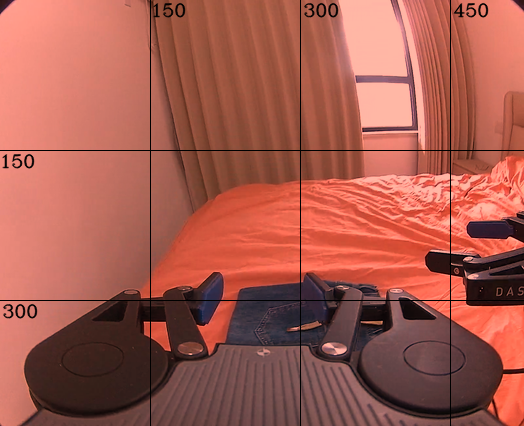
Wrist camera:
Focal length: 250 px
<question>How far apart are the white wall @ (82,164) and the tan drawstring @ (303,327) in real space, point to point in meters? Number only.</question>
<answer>1.02</answer>
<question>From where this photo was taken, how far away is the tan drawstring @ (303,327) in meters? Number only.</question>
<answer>0.46</answer>
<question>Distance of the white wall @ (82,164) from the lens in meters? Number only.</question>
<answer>0.81</answer>
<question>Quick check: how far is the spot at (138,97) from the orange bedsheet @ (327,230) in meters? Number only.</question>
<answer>1.32</answer>
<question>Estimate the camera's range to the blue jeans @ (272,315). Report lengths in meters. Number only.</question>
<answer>0.51</answer>
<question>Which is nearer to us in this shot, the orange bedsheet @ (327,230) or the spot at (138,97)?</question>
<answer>orange bedsheet @ (327,230)</answer>
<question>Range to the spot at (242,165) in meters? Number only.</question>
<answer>1.77</answer>
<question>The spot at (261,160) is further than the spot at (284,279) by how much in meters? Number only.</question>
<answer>1.12</answer>
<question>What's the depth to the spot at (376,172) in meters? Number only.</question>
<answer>1.80</answer>
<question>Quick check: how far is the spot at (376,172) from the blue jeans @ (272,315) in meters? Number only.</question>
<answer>1.68</answer>
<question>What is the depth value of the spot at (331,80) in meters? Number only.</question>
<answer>1.46</answer>
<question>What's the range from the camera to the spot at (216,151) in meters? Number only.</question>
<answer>1.74</answer>
